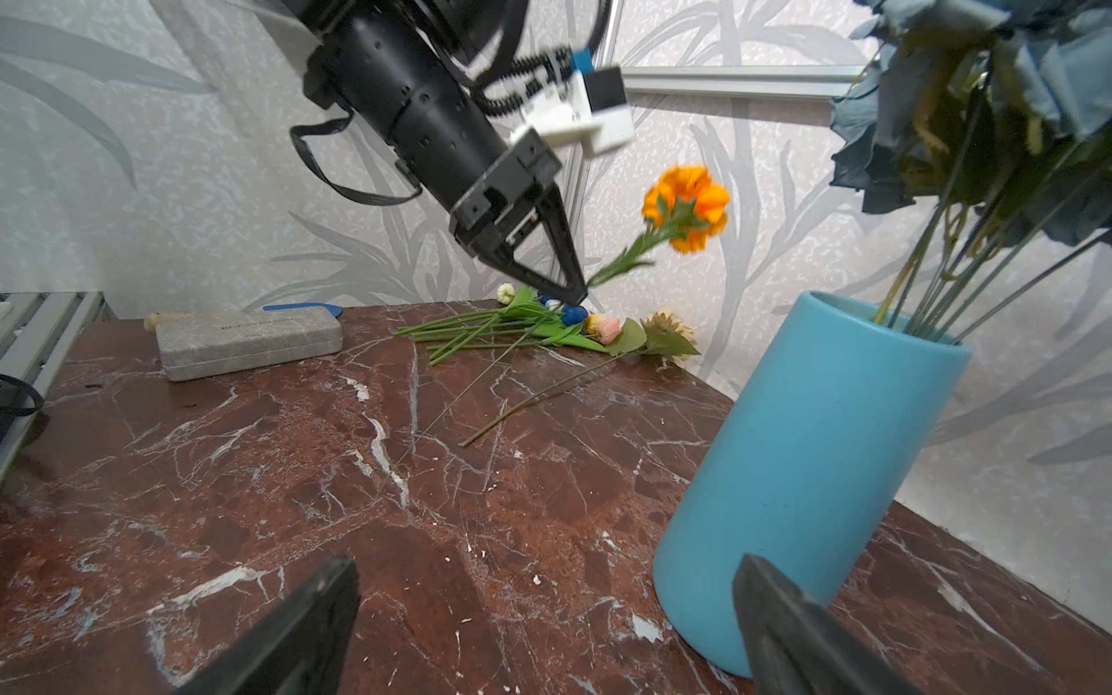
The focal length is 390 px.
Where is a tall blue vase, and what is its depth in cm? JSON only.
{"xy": [847, 392], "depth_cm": 18.0}
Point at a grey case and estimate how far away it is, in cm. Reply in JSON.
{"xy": [218, 343], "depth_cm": 39.7}
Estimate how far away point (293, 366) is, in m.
0.445
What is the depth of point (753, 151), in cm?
56.6
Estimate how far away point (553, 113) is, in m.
0.246
